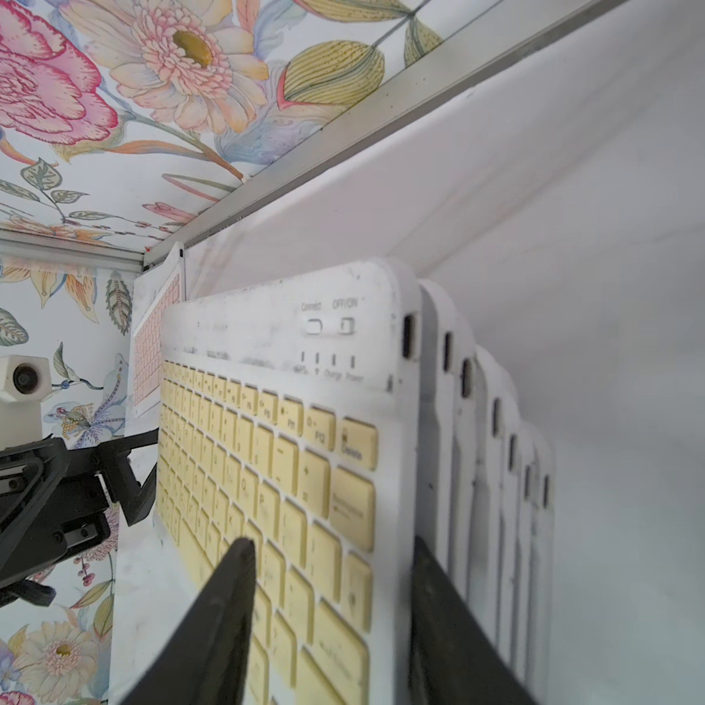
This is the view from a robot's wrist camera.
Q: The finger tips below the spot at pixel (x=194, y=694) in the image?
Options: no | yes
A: no
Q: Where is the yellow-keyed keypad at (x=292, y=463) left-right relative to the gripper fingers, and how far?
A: left: 1.0 centimeters
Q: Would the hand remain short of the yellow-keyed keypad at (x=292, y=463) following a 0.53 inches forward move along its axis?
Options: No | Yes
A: Yes
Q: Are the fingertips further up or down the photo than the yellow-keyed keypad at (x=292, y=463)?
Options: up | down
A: down
